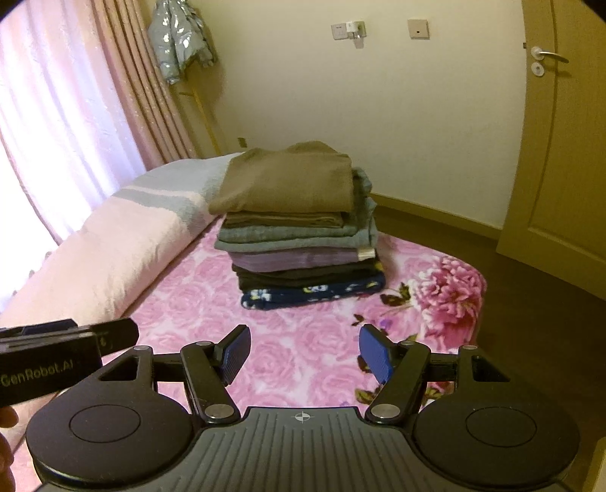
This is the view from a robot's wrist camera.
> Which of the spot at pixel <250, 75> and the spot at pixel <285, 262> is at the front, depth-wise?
The spot at pixel <285, 262>.
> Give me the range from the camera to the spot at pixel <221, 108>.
Approx. 202 cm.
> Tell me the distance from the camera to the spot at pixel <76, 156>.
Approx. 127 cm.
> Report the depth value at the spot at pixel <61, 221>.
Approx. 130 cm.
